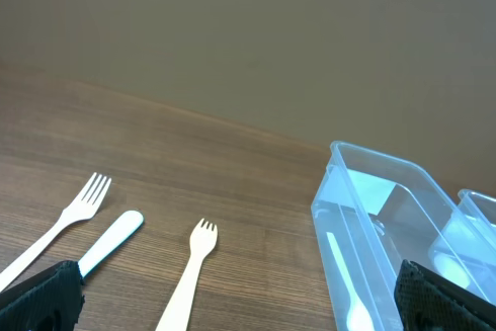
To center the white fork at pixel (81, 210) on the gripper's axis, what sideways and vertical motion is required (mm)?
To center the white fork at pixel (81, 210) on the tool axis, the gripper moves 159 mm left and 117 mm down.
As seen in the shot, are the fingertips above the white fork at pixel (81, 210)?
No.
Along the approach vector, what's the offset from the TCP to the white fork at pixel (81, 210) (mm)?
Around 203 mm forward.
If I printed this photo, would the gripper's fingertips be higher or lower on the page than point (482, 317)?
The gripper's fingertips are higher in the photo.
